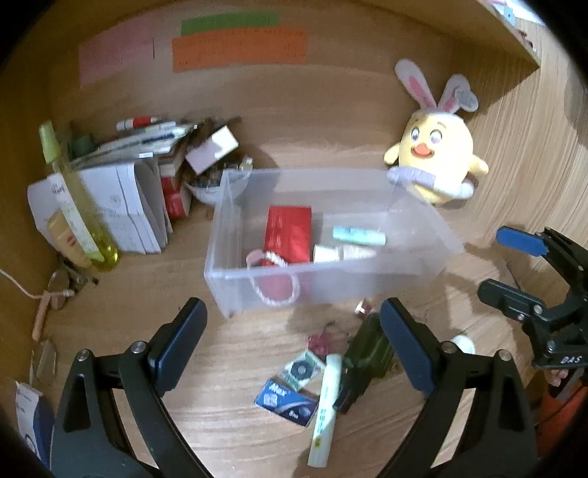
farther-by the mint tube at (358, 235) vs the white tube at (325, 405): 13.8 centimeters.
estimated depth of the dark green bottle at (368, 353): 16.1 centimeters.
greater camera distance (the red packet at (289, 234), the blue Max staple box at (287, 403)): The red packet.
excess range of pixel (405, 204) relative to pixel (274, 270): 13.0 centimeters.
pixel (409, 310) depth from viewpoint: 22.5 centimeters.
pixel (422, 229) depth estimate: 26.7 centimeters.
distance from camera to pixel (217, 374): 17.2 centimeters.
est. distance the red packet at (289, 234) to the mint tube at (358, 235): 9.0 centimeters.
